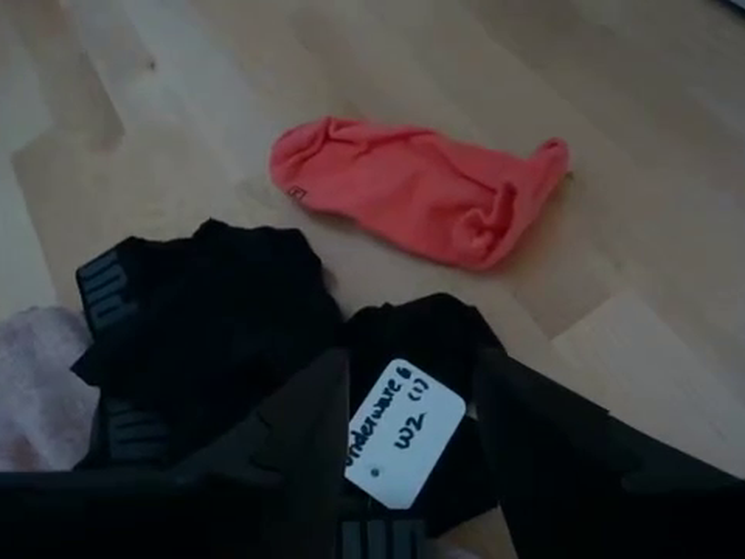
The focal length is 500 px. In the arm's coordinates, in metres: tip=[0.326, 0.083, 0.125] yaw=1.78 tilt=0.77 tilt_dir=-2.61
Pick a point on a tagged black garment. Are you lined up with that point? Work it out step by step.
Tagged black garment: at (211, 333)
Going straight down, the gripper lands at: (464, 415)
Offset right in the image ≈ -0.110 m
Offset up in the image ≈ 0.038 m
Image right, in the arm's axes = (cos(yaw), sin(yaw)) = (cos(1.78), sin(1.78)) = (-0.208, 0.978)
Image up, in the arm's axes = (-sin(yaw), cos(yaw)) = (-0.978, -0.208)
Move = offset right * image right + offset up * image up = -0.110 * (-0.208, 0.978) + 0.038 * (-0.978, -0.208) = (-0.014, -0.115) m
Goal = tip + move = (0.326, 0.083) + (-0.014, -0.115) = (0.312, -0.032) m
Length of the move = sqrt((-0.014)^2 + (-0.115)^2) = 0.116 m
Lined up (within 0.02 m)? 0.116 >= 0.02, so no
